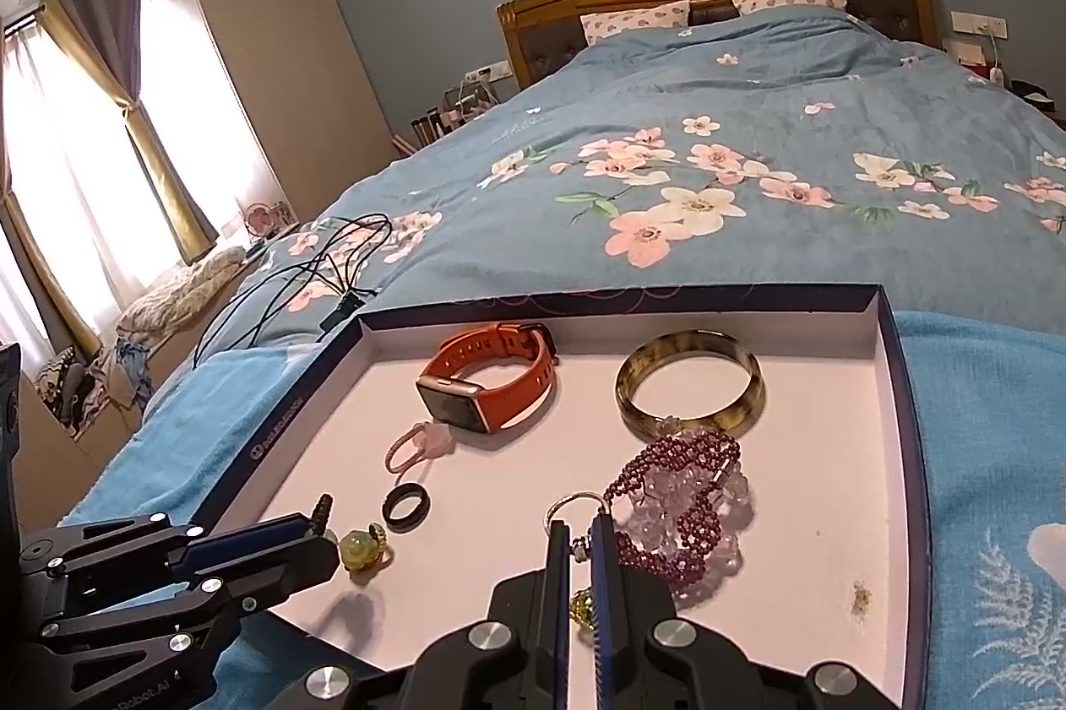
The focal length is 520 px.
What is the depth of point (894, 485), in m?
0.150
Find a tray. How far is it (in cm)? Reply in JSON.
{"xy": [833, 580], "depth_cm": 14.2}
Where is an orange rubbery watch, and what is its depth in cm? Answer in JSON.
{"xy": [462, 404], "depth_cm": 22.7}
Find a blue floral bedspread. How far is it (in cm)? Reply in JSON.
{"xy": [772, 145], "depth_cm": 66.2}
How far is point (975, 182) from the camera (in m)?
0.480
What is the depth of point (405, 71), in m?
2.244
